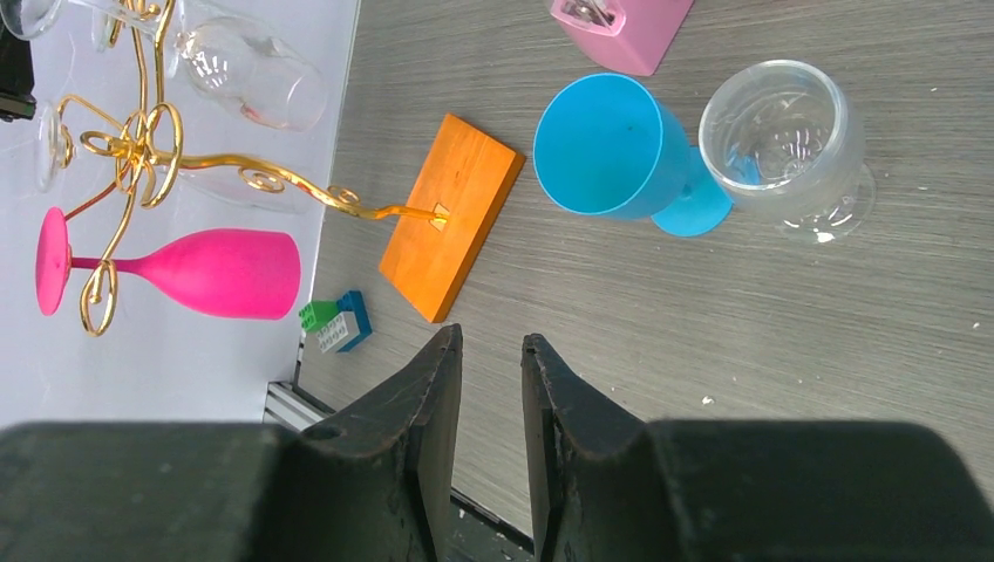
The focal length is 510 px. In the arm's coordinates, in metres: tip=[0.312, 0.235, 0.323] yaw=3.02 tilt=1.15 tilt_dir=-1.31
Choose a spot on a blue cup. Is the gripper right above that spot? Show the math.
Blue cup: pixel (619, 166)
Going straight down, the gripper lands at: (752, 344)
Gap right in the image ≈ -0.063 m
Gap up in the image ≈ 0.130 m
Image right, in the arm's axes = (cos(yaw), sin(yaw)) = (cos(3.02), sin(3.02)) = (-0.993, 0.121)
Image up, in the arm's axes = (-sin(yaw), cos(yaw)) = (-0.121, -0.993)
Move = gap right * image right + gap up * image up = -0.063 * (-0.993, 0.121) + 0.130 * (-0.121, -0.993) = (0.047, -0.137) m
New position = tip + move = (0.312, 0.235) + (0.047, -0.137) = (0.359, 0.098) m
Length of the move = sqrt(0.047^2 + (-0.137)^2) = 0.145 m
Lined up (within 0.02 m)? 0.145 >= 0.02, so no
